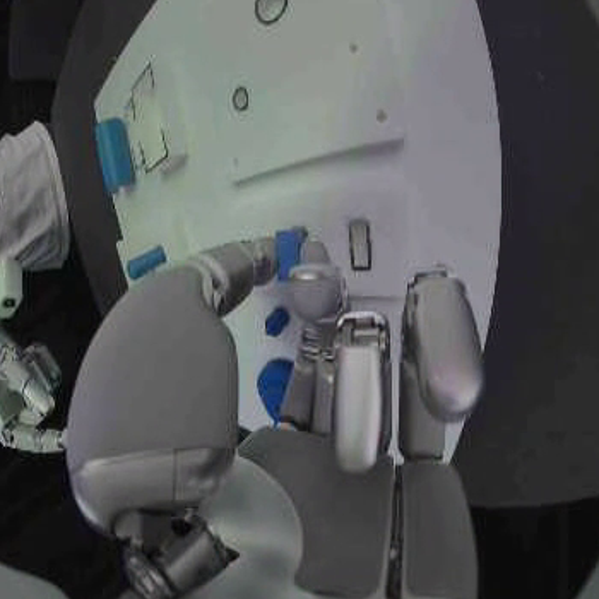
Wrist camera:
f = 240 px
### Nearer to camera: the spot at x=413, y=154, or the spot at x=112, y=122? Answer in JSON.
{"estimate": "spot at x=413, y=154"}

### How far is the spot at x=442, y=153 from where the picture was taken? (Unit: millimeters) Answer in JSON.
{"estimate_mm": 95}

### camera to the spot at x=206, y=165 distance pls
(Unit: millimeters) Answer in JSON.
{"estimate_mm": 154}

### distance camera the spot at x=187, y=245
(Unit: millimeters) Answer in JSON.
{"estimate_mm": 194}

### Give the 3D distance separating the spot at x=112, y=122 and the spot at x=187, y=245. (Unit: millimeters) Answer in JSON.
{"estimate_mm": 142}

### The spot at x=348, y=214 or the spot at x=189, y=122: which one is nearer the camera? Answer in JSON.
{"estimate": "spot at x=348, y=214"}

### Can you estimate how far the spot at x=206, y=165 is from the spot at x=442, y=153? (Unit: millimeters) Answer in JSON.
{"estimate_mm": 152}

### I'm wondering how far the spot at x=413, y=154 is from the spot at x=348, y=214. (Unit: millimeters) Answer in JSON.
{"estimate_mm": 43}

